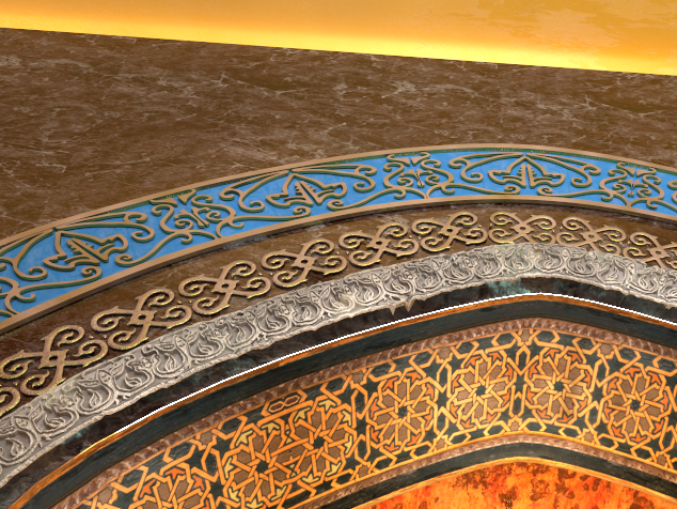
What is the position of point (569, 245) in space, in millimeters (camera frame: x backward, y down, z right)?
(-4250, -61, 1055)

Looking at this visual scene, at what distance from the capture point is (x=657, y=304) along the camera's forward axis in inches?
153

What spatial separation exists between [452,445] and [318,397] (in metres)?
0.88

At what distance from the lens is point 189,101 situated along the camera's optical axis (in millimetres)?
5372

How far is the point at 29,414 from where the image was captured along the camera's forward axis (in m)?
3.42

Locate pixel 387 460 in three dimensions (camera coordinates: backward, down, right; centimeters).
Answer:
(-437, 97, 22)

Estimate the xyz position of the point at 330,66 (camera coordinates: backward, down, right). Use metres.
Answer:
(-5.70, -1.08, -0.04)

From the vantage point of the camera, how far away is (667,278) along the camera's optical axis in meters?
3.88

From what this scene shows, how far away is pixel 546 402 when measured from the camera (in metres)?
4.37

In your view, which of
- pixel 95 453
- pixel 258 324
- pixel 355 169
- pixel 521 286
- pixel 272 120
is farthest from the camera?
pixel 272 120

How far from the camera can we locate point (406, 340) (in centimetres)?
396

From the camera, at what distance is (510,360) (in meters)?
4.21

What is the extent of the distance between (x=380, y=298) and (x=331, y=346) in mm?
272

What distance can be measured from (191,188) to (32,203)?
64 cm

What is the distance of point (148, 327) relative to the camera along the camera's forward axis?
391 centimetres

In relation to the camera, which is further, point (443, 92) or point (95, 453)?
point (443, 92)

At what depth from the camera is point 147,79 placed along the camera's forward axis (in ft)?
18.2

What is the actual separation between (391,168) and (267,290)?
107 cm

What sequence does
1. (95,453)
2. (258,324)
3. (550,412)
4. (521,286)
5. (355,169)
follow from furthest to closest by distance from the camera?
1. (355,169)
2. (550,412)
3. (521,286)
4. (258,324)
5. (95,453)

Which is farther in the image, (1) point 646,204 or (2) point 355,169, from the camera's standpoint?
(2) point 355,169

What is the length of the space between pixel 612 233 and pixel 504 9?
2.06 metres

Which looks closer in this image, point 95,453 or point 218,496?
point 95,453

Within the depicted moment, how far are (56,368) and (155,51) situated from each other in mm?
2573
